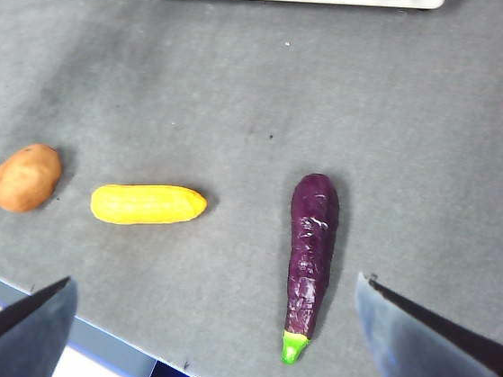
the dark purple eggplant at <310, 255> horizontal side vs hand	Right
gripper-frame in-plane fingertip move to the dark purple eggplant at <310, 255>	Right by 7.6 cm / down by 9.0 cm
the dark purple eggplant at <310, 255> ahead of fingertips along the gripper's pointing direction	19.2 cm
